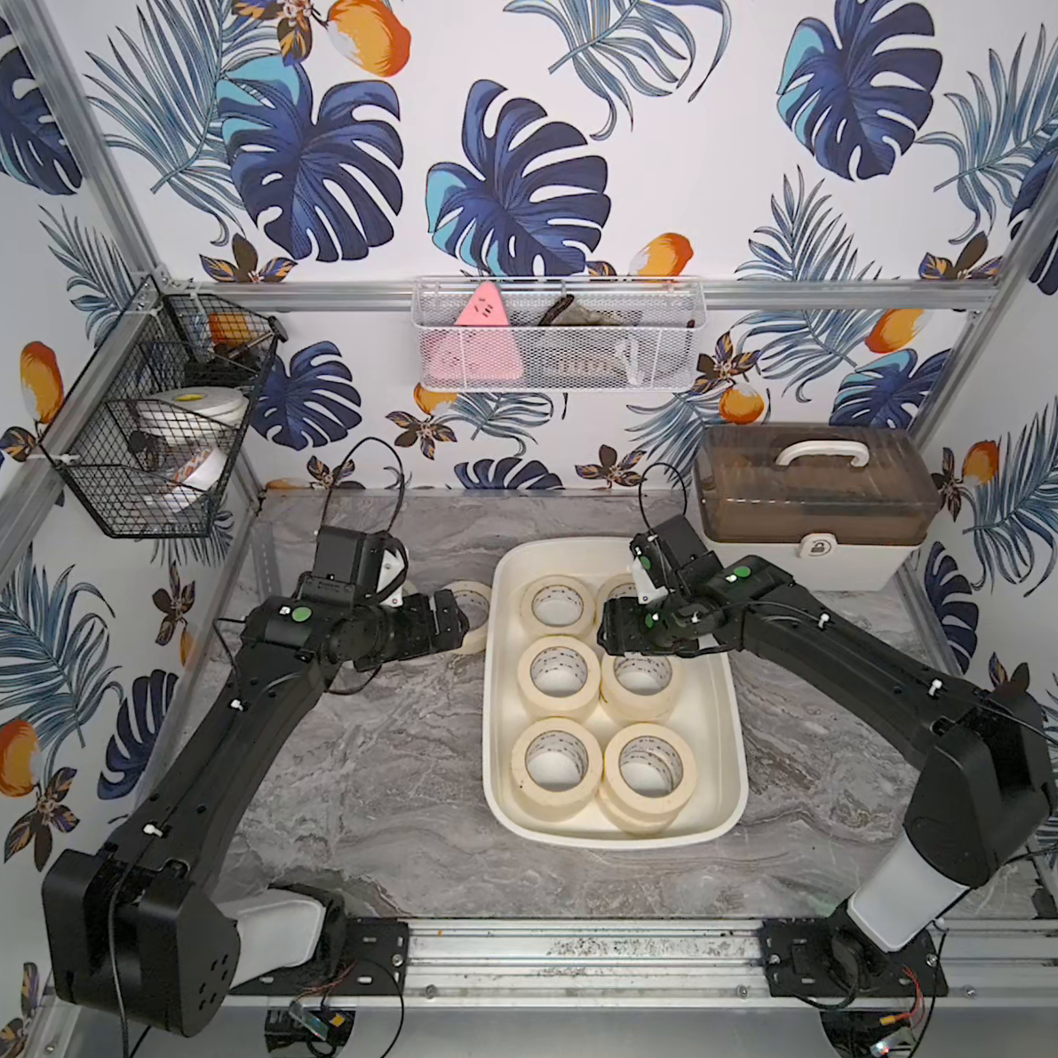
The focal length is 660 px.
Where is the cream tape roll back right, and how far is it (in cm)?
(560, 606), 106.6 cm
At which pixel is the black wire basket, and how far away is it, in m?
(149, 436), 0.821 m
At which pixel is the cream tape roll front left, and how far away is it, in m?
(557, 765), 0.907 m
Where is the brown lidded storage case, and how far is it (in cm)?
(860, 497), 109.9 cm
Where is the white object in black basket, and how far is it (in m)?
(186, 431), 0.823 m
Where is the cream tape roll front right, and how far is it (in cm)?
(649, 775), 90.0 cm
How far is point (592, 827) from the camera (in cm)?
86.7
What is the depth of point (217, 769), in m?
0.455
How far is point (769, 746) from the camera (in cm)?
93.1
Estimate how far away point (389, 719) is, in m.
0.953
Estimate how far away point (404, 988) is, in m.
0.744
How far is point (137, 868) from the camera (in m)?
0.406
